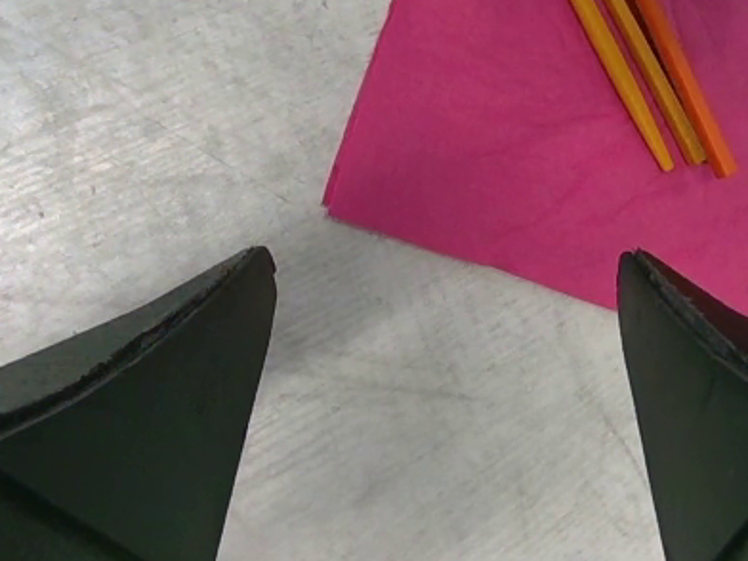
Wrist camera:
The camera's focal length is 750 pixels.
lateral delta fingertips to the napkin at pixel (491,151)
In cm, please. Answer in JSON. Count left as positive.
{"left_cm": -1.0}

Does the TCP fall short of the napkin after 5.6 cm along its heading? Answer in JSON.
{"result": true}

